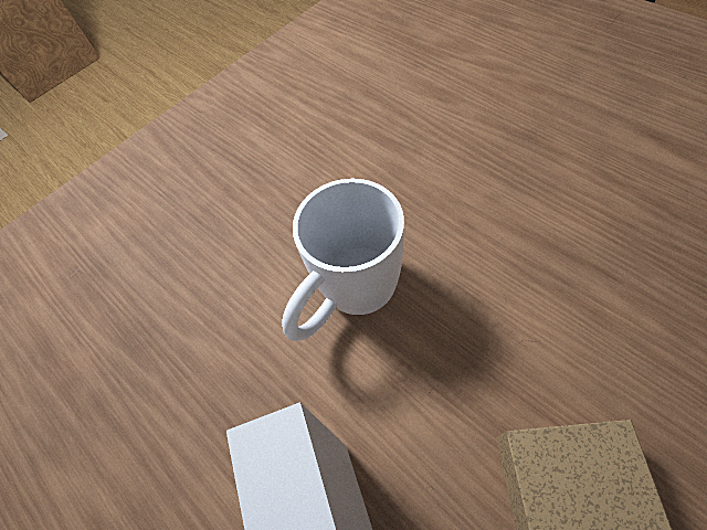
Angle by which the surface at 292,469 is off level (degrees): 0
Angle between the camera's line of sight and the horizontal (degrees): 61
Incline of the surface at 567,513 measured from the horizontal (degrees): 0
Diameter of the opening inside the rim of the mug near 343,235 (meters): 0.06
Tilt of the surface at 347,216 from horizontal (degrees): 87
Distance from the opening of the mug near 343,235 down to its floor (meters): 0.08
